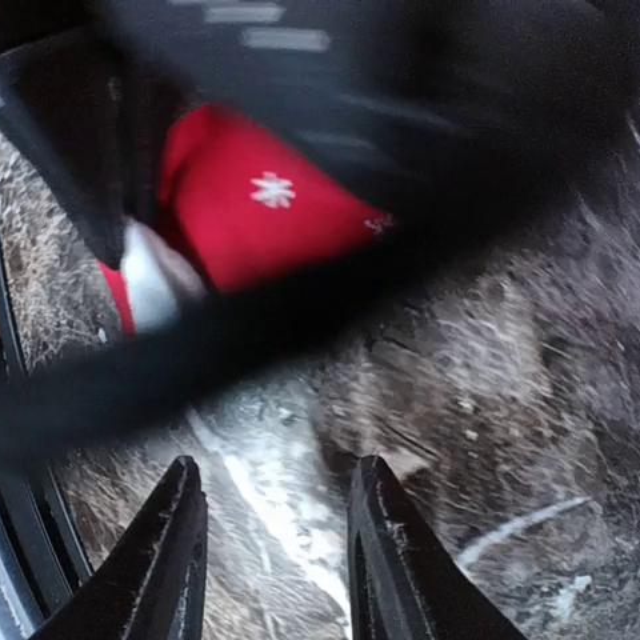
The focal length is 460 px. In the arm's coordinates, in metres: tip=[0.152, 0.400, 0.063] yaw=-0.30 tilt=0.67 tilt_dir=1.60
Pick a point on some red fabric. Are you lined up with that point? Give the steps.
Red fabric: pixel (243, 240)
Where the gripper would land, going straight down: (325, 426)
Gap right in the picture ≈ -0.022 m
Gap up in the picture ≈ 0.054 m
Picture right, in the arm's axes = (cos(yaw), sin(yaw)) = (cos(-0.30), sin(-0.30)) = (0.955, -0.296)
Picture up, in the arm's axes = (-sin(yaw), cos(yaw)) = (0.296, 0.955)
Move = gap right · picture right + gap up · picture up = -0.022 · (0.955, -0.296) + 0.054 · (0.296, 0.955) = (-0.005, 0.058) m
Goal = tip + move = (0.152, 0.400) + (-0.005, 0.058) = (0.147, 0.458) m
Length of the move = √((-0.005)² + 0.058²) = 0.058 m
Lined up (within 0.02 m)? 0.058 ≥ 0.02, so no
